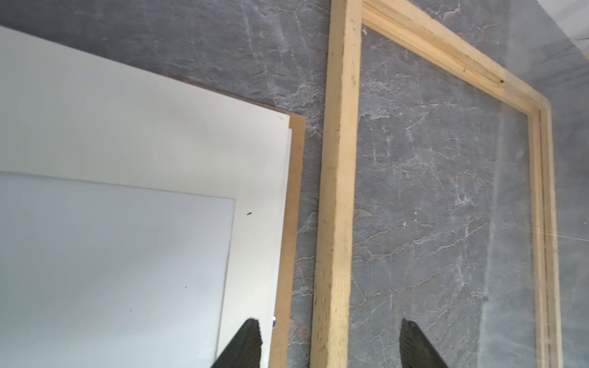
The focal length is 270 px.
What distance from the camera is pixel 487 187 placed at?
10.30 inches

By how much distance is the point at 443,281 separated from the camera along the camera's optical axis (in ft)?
0.725

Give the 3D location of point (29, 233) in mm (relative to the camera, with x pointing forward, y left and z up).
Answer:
(118, 100, -18)

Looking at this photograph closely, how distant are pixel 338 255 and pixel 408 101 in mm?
141

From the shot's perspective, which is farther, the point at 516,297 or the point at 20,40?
the point at 516,297

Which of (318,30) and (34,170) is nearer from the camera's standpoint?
(34,170)

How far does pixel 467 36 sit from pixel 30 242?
0.369m

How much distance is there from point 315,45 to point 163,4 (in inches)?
3.51

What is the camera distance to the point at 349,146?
164 millimetres

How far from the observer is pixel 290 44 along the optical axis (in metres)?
0.174

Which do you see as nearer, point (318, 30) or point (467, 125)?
point (318, 30)

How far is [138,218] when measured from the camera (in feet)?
0.435

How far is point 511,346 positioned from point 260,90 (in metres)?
0.354

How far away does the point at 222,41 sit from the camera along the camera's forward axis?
0.155m

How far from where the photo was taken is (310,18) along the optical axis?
18.2 cm

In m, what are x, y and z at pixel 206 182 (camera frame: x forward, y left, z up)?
(0.144, 0.043, 0.001)

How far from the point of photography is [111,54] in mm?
134

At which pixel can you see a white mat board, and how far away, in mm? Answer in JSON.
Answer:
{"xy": [149, 110], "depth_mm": 136}

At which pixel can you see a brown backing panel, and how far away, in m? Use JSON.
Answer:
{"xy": [286, 275], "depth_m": 0.161}
